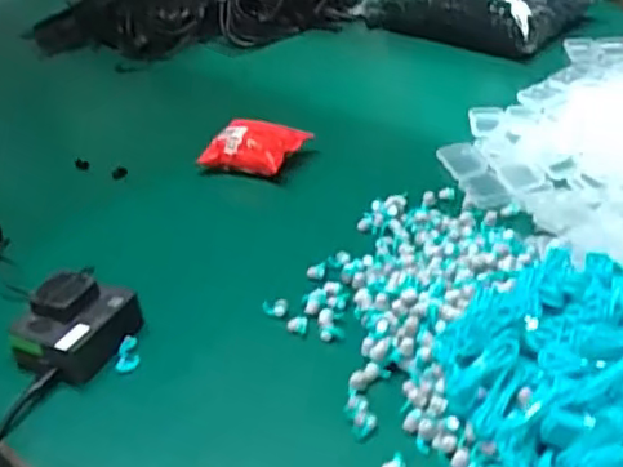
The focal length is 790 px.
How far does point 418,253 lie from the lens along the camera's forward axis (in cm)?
63.1

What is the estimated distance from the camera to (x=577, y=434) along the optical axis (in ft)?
1.358

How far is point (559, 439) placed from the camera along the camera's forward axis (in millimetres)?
421

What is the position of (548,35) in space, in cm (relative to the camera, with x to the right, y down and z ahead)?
(30.4, -25.4, 100.9)

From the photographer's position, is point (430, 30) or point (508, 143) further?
point (430, 30)

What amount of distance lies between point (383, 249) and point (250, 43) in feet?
1.957

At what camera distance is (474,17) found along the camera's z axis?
3.428 ft

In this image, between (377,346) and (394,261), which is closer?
(377,346)

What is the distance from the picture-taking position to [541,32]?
1.002 m

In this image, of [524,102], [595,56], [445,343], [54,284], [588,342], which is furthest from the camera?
[595,56]

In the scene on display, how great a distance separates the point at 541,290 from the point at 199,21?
2.652ft

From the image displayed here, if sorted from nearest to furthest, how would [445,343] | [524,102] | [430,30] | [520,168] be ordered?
[445,343]
[520,168]
[524,102]
[430,30]

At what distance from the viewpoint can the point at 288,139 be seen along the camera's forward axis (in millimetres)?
826

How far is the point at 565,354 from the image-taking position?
46.3 cm

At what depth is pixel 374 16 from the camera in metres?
1.188

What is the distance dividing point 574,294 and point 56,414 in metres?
0.364

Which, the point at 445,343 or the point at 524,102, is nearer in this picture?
the point at 445,343

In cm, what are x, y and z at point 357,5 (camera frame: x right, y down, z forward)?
(7.2, -35.2, 121.8)

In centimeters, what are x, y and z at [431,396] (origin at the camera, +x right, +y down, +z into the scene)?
(7.8, 10.6, 51.1)

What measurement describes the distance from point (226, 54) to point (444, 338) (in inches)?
29.47

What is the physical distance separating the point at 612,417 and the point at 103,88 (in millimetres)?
961

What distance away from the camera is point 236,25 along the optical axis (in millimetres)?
1161

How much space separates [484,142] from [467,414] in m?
0.393
